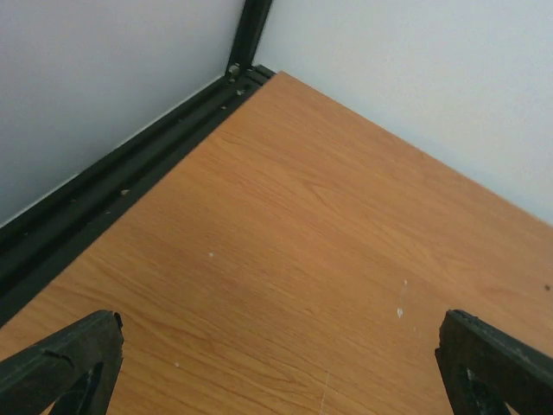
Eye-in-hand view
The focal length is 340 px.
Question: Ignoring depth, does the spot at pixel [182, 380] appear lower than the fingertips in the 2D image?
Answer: Yes.

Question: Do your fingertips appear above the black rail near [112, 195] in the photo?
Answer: No.

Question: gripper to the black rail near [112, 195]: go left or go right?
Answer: Looks like left.

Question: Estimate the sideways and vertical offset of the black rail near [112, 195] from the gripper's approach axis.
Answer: You'd move 13.1 cm left and 3.1 cm down.

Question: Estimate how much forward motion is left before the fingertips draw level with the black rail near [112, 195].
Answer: 17.3 cm ahead.

